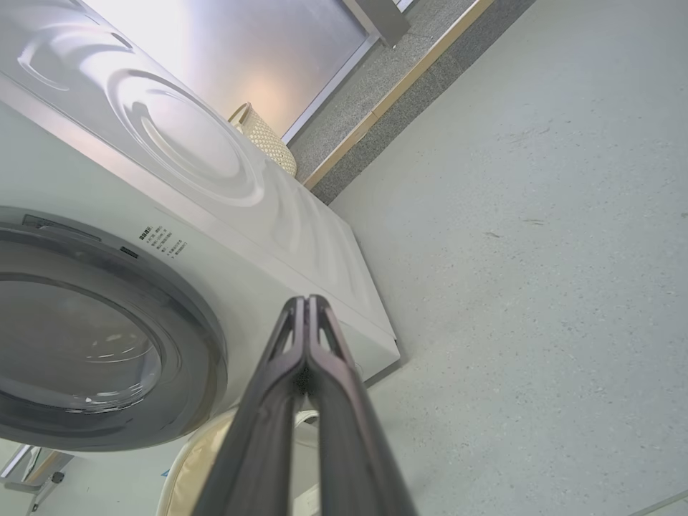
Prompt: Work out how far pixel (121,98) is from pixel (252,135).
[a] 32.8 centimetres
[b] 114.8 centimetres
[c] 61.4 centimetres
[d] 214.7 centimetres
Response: c

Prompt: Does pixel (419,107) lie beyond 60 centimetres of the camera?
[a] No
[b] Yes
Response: b

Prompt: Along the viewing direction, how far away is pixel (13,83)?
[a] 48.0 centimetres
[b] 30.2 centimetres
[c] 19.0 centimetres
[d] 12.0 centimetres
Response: b

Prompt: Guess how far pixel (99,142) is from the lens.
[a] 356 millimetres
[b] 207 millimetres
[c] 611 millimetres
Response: a

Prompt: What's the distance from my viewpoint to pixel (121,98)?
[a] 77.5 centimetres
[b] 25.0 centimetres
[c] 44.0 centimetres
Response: c

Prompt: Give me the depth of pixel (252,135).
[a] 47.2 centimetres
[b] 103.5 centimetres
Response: b

